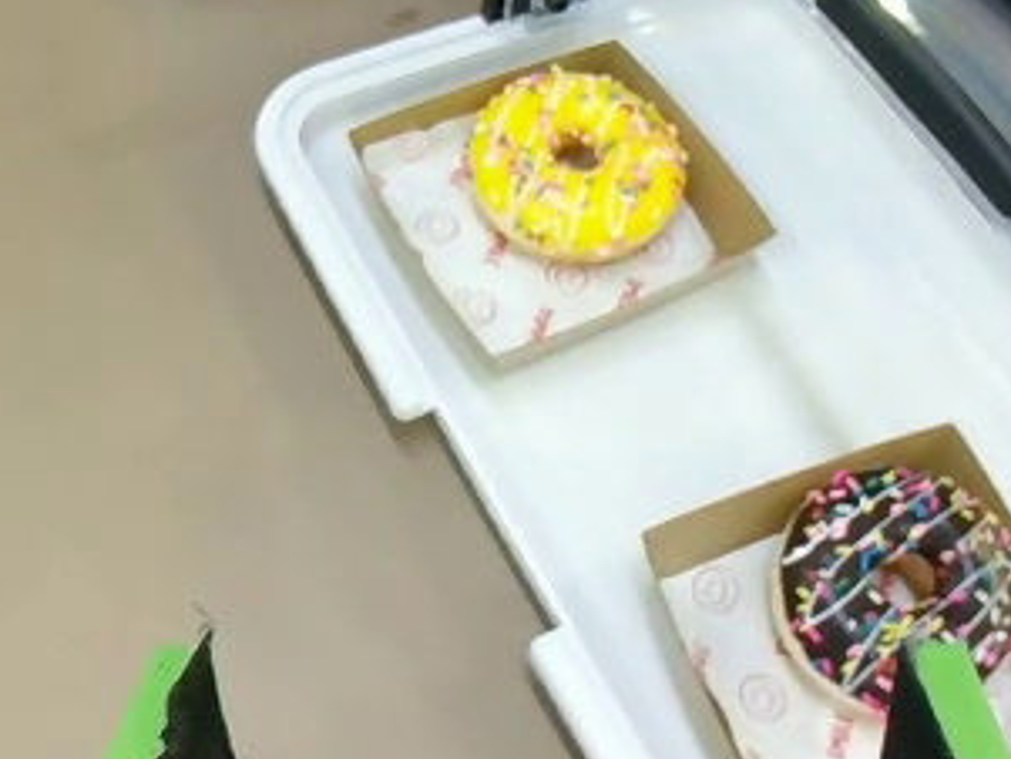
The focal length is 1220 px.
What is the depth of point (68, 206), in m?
0.519
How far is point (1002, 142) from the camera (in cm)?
31.6
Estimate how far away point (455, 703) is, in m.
0.422
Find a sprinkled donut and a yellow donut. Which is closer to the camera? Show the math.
Sprinkled donut: pixel (891, 552), depth ≈ 42.5 cm
Yellow donut: pixel (579, 166), depth ≈ 51.9 cm
Comparison: 42.5 < 51.9
Closer: sprinkled donut
